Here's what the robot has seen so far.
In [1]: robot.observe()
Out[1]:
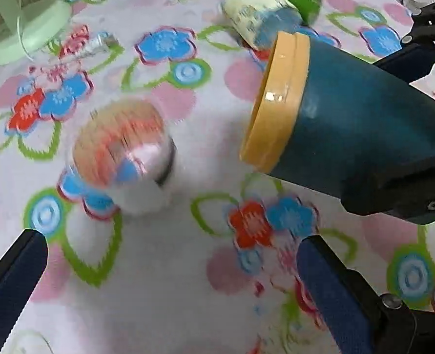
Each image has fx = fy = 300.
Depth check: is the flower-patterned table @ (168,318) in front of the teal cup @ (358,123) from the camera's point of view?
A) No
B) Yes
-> A
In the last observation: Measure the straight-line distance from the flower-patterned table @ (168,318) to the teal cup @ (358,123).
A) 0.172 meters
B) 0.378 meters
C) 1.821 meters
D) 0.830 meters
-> A
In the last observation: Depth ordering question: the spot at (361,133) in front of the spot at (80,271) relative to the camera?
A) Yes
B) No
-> A
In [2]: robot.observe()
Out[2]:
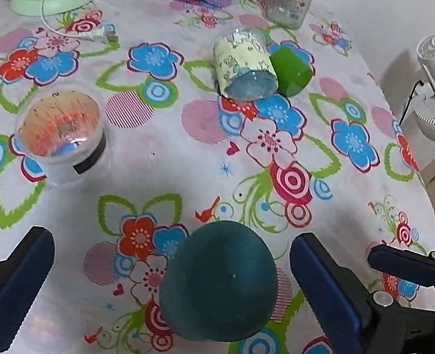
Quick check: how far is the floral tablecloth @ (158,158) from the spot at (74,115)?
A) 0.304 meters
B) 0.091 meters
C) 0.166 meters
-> B
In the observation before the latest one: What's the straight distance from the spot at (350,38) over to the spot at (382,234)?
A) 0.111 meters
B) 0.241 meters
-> B
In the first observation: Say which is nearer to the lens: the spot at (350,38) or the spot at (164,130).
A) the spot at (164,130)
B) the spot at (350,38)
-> A
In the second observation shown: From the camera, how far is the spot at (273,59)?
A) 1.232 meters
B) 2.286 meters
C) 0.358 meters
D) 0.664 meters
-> C
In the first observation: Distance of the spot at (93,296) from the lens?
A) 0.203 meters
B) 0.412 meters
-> A
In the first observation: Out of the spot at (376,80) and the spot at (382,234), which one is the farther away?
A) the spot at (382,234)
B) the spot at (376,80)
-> A
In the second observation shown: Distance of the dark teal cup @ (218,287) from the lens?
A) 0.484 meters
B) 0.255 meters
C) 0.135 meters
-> C
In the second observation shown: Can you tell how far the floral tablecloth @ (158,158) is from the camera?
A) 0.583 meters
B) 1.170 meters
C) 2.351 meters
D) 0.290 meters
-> D
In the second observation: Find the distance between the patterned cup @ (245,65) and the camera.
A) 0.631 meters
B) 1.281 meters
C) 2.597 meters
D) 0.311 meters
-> D
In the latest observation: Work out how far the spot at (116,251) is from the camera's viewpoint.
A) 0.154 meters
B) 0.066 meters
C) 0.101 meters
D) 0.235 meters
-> D
